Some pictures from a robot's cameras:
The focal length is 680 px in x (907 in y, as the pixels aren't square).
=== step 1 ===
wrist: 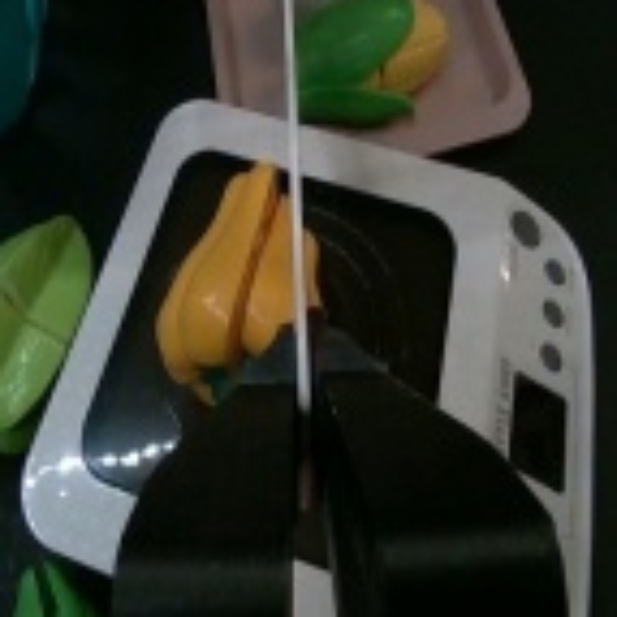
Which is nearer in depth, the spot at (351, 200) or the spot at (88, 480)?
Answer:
spot at (88, 480)
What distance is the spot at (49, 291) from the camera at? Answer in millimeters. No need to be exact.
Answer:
226
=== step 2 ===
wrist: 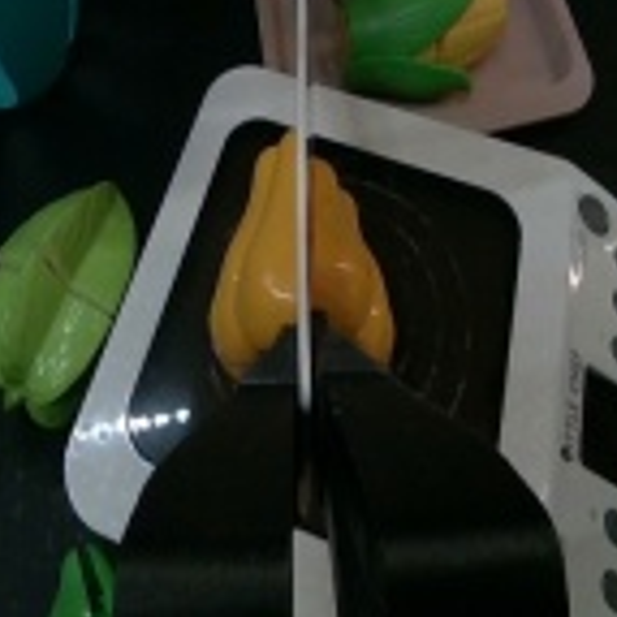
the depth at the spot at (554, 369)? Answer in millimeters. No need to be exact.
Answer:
203
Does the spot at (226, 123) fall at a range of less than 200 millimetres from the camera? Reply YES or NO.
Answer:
NO
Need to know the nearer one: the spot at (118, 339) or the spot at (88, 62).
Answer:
spot at (118, 339)
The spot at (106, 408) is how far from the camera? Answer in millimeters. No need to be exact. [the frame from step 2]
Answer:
196
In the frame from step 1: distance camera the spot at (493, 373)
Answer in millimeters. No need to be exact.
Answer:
215
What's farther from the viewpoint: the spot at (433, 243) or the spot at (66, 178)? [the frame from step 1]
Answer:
spot at (66, 178)
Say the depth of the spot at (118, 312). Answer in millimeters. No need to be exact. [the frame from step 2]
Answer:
211
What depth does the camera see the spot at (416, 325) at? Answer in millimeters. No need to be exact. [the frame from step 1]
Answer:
224
